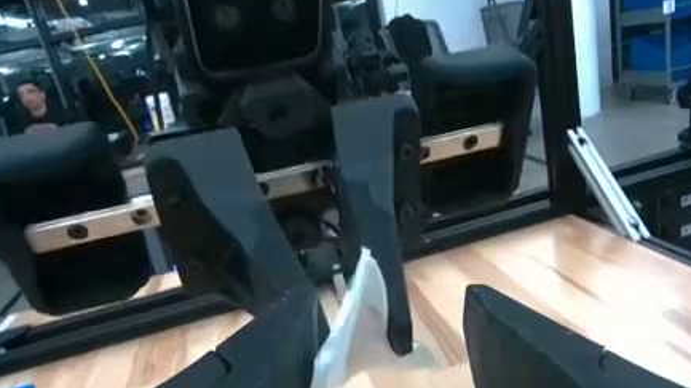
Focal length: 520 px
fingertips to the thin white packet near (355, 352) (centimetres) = 1.3
